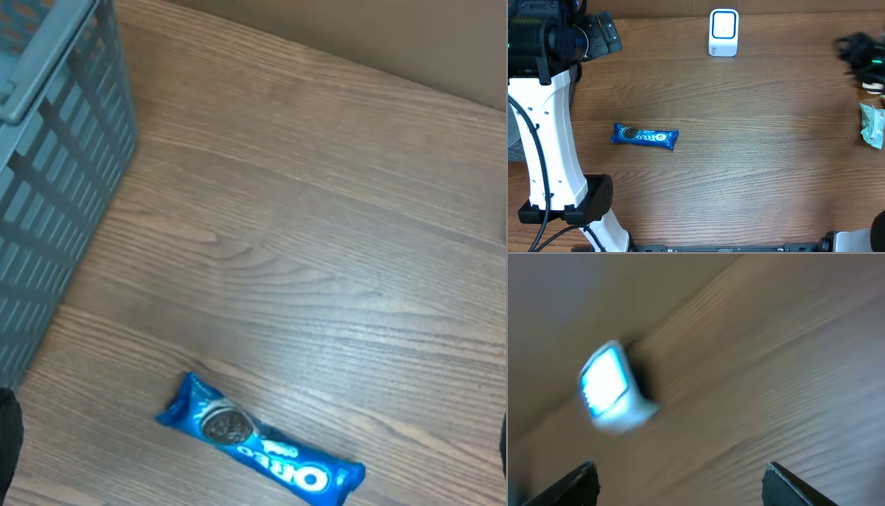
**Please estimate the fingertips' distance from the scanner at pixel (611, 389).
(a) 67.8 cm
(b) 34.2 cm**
(b)

